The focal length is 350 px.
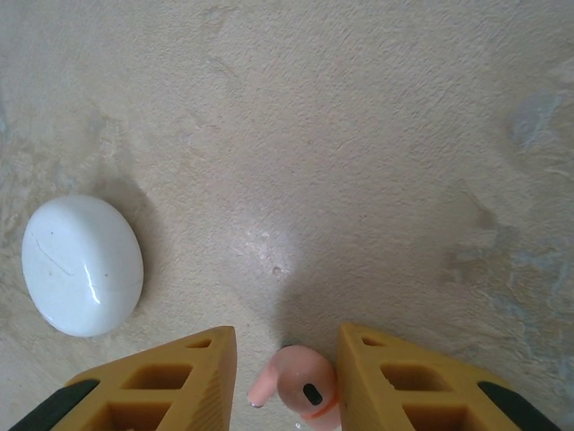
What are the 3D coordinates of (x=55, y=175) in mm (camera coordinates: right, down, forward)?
(-95, -16, 144)

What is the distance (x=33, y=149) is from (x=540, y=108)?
0.177 meters

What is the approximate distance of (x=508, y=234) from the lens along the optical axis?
7.4 centimetres

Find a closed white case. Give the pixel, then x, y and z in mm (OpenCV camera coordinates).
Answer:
(82, 265), at (-64, 16, 111)

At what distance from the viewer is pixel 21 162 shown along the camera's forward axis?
15.5 cm

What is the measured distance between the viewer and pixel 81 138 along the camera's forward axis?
0.440 feet

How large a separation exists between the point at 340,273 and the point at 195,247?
4.9 cm

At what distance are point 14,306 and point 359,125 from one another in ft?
0.615

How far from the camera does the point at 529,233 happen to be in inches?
2.85

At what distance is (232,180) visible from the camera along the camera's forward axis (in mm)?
105

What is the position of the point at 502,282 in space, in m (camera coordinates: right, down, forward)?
(0.047, 0.015, 0.076)

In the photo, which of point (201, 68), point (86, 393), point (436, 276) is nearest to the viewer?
point (86, 393)

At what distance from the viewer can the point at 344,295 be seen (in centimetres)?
9.3

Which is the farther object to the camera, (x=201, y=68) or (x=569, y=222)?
(x=201, y=68)

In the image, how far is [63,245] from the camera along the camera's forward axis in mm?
113

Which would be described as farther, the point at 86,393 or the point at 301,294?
the point at 301,294

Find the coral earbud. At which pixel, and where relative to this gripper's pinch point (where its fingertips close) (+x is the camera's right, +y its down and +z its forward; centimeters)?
(300, 392), offset (0.3, 1.2, -0.3)

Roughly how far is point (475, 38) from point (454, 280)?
0.171 ft

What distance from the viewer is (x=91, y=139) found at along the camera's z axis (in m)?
0.131
